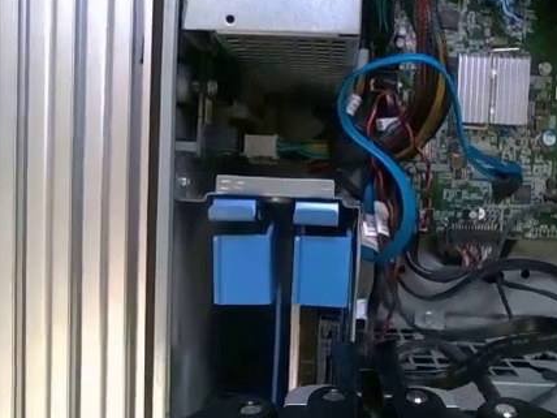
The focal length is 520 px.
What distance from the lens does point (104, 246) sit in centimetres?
35.9

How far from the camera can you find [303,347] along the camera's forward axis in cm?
19.8

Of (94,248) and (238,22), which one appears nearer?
(238,22)

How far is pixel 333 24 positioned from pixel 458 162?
166 mm

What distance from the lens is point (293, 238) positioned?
0.20 meters

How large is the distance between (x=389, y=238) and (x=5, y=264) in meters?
0.26

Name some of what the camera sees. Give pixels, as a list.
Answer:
- blue data cable (388, 162)
- black disk wire (499, 340)

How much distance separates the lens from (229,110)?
8.81 inches

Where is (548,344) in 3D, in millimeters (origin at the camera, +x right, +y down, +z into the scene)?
(163, 82, 297)

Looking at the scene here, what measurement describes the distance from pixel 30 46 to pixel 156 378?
0.887 ft

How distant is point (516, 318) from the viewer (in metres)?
0.32

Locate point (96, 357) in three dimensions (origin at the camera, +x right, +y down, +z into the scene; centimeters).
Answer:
(-12.3, 10.1, 36.1)

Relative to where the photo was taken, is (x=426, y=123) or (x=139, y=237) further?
(x=139, y=237)

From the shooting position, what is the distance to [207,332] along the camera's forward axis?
0.832ft

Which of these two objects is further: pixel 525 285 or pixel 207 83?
pixel 525 285

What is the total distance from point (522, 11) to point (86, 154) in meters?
0.30

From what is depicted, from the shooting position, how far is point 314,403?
0.356ft

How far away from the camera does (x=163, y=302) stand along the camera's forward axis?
0.19 metres
